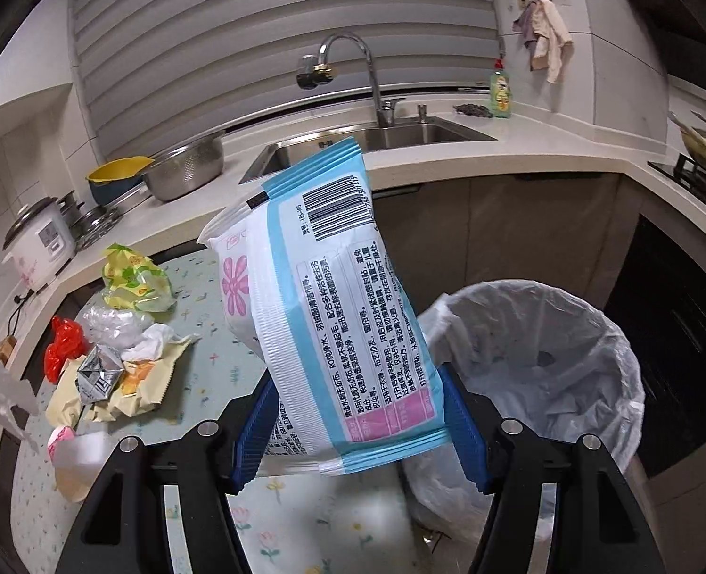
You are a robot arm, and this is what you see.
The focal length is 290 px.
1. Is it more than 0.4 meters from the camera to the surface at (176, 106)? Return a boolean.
true
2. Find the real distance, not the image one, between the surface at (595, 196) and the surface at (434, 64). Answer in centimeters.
72.7
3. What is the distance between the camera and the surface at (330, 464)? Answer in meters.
0.090
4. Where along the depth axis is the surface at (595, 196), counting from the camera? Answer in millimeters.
539
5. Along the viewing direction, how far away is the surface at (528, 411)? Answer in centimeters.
37.1
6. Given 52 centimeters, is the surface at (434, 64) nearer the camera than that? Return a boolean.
false
